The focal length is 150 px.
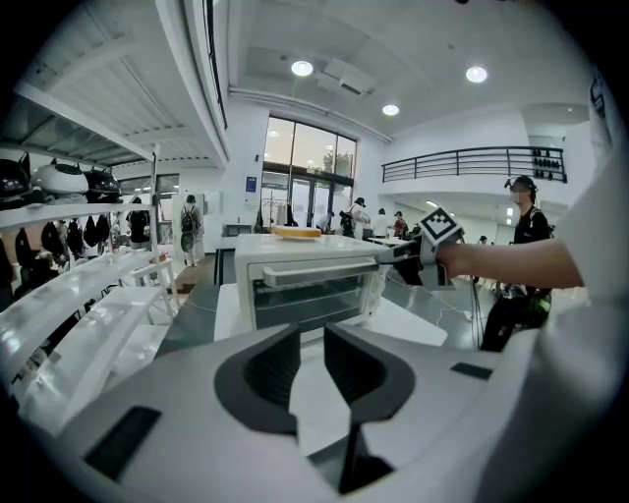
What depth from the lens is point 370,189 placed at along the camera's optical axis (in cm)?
550.2

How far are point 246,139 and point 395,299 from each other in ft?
17.455

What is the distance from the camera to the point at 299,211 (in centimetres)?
487.2

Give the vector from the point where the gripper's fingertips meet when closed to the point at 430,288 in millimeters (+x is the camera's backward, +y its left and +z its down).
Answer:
(-126, -219, 17)

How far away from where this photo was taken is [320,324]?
38.5 centimetres

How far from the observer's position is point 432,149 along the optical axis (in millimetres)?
3476

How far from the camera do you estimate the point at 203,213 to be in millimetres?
3372

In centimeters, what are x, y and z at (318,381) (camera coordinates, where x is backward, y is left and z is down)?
(-25.5, -1.4, 27.7)

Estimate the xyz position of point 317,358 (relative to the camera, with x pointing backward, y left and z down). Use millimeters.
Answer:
(-319, -13, 263)

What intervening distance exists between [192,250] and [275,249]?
3.651m

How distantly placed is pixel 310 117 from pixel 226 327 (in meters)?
5.847

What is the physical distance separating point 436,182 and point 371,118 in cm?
327.1

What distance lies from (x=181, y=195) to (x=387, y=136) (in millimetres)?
7475

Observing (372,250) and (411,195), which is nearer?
(372,250)

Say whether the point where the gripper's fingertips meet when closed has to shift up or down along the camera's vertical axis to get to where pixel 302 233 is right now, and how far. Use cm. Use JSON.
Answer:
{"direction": "up", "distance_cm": 10.3}

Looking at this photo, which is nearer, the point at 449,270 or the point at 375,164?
the point at 449,270

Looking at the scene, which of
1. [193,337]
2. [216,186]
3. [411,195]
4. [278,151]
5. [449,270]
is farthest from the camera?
[411,195]

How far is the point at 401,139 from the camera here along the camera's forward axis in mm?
4479

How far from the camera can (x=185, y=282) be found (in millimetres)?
2080

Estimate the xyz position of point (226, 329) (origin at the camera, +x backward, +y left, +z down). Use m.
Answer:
(-0.376, 0.256, 0.233)

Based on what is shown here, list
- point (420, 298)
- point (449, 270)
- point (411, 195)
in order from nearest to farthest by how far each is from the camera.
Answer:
point (449, 270) → point (420, 298) → point (411, 195)

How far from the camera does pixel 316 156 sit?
15.159 feet

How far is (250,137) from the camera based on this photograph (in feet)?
11.482

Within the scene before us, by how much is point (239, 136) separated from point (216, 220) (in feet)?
8.354

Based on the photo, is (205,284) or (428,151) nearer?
(205,284)

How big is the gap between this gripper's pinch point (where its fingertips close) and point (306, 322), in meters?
0.286

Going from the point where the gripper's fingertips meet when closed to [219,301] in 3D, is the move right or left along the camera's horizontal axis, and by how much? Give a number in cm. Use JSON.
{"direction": "left", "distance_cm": 37.2}
